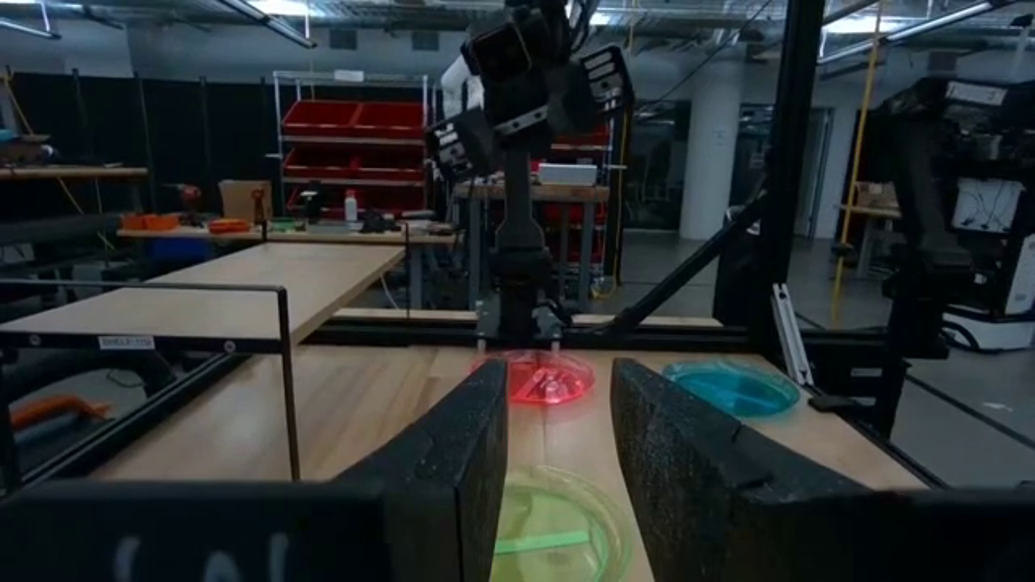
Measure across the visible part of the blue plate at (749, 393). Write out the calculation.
True size ≈ 15.2 cm
Edges: (663, 371), (793, 404)
Size in pixels = √((793 - 663)² + (404 - 371)²) = 134 px
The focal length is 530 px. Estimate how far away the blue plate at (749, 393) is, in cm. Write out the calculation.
Distance = focal length × true size / size in pixels = 530 × 15.2 / 134 = 60.1 cm
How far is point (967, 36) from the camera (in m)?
4.308
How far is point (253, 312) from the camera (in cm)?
38.2
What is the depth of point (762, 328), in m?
0.762
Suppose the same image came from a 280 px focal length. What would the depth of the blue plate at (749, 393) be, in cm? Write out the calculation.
Distance = focal length × true size / size in pixels = 280 × 15.2 / 134 = 31.8 cm
